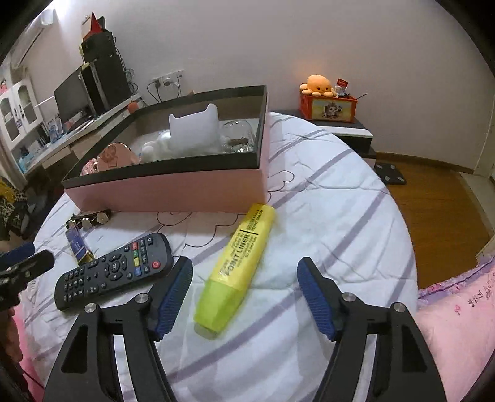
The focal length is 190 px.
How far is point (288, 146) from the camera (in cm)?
22.8
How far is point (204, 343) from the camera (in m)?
0.10
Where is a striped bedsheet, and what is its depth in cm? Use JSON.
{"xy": [325, 198], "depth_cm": 16.4}
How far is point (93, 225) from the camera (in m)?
0.18
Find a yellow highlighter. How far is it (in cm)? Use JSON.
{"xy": [236, 269], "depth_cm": 11.8}
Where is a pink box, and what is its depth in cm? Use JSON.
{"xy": [173, 188], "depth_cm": 15.6}
